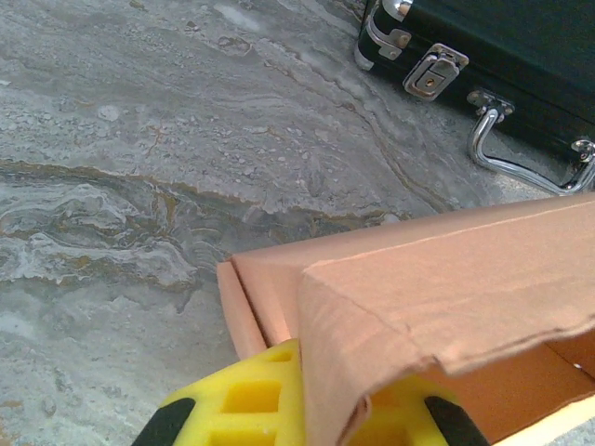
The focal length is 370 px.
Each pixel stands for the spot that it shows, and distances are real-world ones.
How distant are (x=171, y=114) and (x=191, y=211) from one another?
61 millimetres

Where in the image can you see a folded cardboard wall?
[437,297]

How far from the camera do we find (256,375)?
7.1 centimetres

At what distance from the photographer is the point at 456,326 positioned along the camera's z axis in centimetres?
5.0

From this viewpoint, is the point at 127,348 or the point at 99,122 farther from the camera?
the point at 99,122

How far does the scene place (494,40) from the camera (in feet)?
0.736

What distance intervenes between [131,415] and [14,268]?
0.278 ft

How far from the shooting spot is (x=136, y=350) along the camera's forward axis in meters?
0.167

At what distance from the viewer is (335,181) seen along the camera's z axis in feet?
0.754

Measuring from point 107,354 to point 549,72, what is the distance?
30.1 centimetres

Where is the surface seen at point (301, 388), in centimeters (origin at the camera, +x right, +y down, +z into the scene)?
(0.0, 3.0, 6.6)

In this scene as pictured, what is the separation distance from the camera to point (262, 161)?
219 millimetres

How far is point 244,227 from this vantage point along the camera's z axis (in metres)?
0.202

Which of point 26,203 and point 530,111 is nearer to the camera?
point 26,203

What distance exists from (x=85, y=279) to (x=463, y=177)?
0.246 metres

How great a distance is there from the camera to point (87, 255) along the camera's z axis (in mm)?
174

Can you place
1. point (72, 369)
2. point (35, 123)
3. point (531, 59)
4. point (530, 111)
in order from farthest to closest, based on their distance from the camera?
point (530, 111) > point (531, 59) > point (35, 123) > point (72, 369)

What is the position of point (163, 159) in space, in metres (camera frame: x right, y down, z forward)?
(-0.077, -0.036, 0.201)
